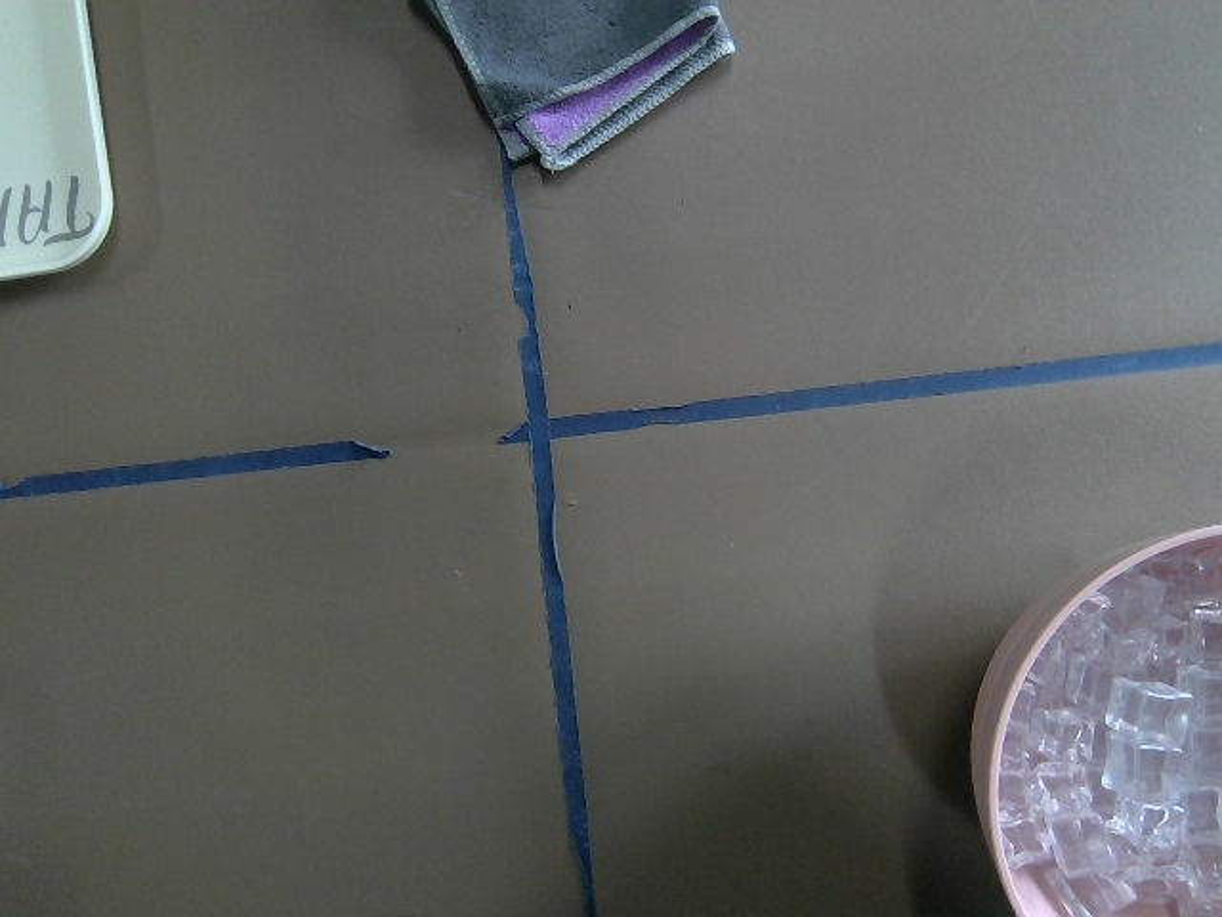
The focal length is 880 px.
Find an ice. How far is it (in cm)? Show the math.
Pixel: (1142, 707)
Opposite edges: (1110, 702), (1186, 719)
Apparent size = sqrt((1186 - 1110)^2 + (719 - 702)^2) = 78 px
Physical size: about 3.0 cm
Depth = focal length * physical size / apparent size = 880 * 3.0 / 78 = 33.8 cm
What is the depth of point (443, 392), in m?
0.428
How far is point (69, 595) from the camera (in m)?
0.434
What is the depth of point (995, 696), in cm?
33.8
